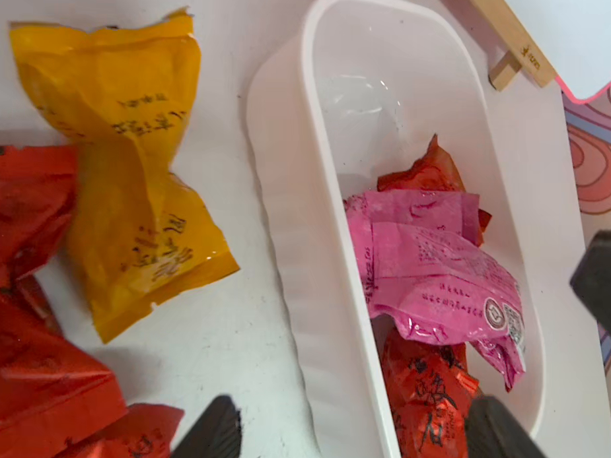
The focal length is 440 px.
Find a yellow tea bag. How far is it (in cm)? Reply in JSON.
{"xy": [109, 82], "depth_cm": 13.7}
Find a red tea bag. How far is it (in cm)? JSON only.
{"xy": [0, 393], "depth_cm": 12.2}
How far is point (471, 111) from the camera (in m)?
0.306
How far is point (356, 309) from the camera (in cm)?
17.4
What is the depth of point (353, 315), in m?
0.176
